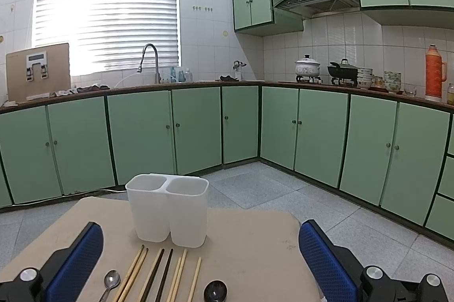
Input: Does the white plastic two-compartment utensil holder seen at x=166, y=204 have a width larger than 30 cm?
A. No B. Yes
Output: A
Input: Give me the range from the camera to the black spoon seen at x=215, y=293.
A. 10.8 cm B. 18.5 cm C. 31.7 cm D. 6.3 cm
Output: C
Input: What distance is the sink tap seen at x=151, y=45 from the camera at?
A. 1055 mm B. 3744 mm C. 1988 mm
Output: C
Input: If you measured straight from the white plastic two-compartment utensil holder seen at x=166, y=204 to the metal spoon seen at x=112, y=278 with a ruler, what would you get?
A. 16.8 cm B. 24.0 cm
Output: A
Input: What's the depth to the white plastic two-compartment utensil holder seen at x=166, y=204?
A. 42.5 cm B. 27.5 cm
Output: A
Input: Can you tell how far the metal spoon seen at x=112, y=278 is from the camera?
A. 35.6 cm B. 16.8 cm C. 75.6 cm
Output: A
